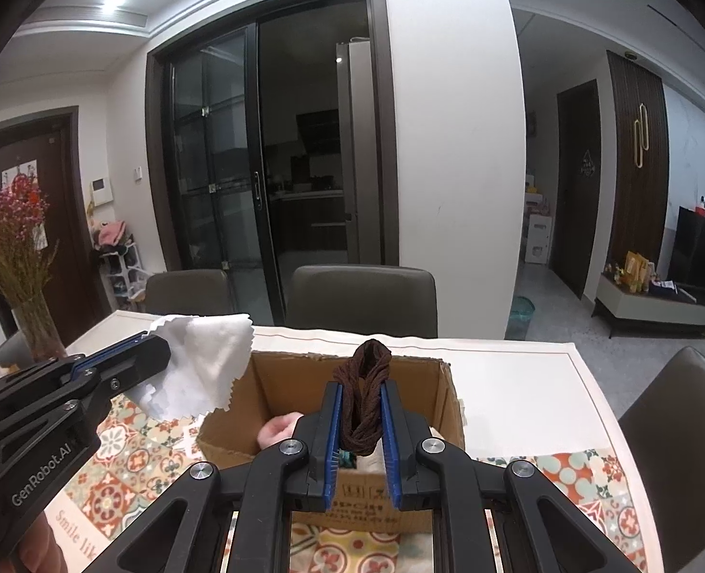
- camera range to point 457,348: 570mm.
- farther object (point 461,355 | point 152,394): Point 461,355.
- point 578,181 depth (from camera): 2216mm.
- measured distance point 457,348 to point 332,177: 3350mm.
